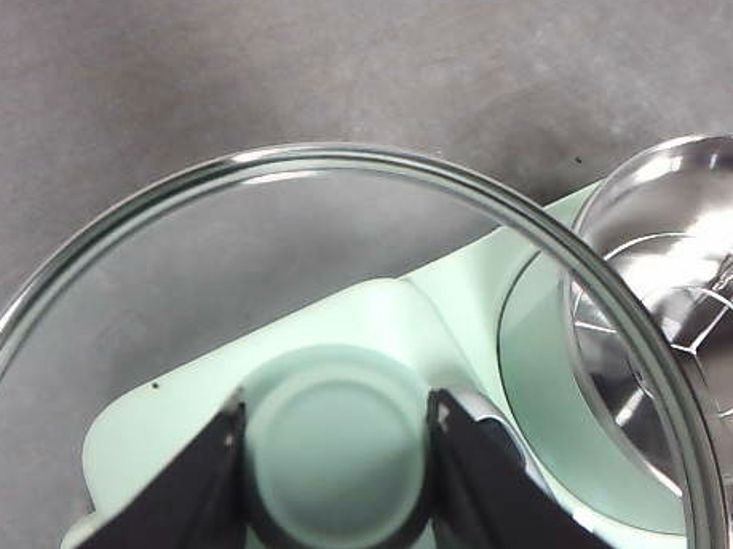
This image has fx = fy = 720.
Camera distance of the surface at column 358, row 353? Reply in plain English. -> The camera is 12 centimetres from the surface at column 358, row 353.
does the surface at column 13, row 190 sit further than 20 centimetres away from the lens
Reply YES or NO. -> YES
What's the spatial distance between the surface at column 13, row 190 and the surface at column 281, row 332? Reply in plain English. -> About 21 centimetres apart.
